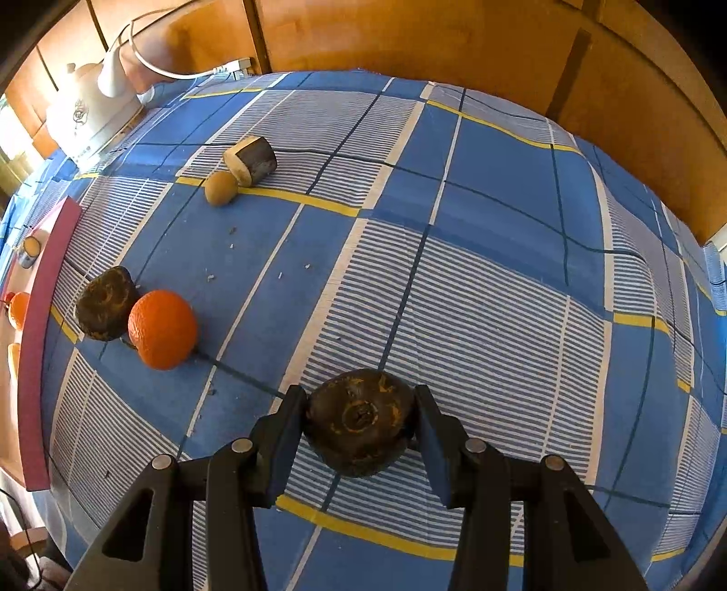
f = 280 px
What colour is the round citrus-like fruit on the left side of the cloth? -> It is orange.
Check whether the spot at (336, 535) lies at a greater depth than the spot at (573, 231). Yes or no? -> no
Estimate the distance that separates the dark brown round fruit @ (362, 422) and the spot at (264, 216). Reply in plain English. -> The dark brown round fruit @ (362, 422) and the spot at (264, 216) sit about 13.3 cm from each other.
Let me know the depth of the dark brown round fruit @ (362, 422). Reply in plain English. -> The camera is separated from the dark brown round fruit @ (362, 422) by 9.9 cm.
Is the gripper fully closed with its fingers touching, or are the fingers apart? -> The fingers are apart, around an object.
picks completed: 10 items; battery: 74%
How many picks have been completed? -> 10 items
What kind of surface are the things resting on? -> They are on a table or similar flat surface covered with a patterned cloth.
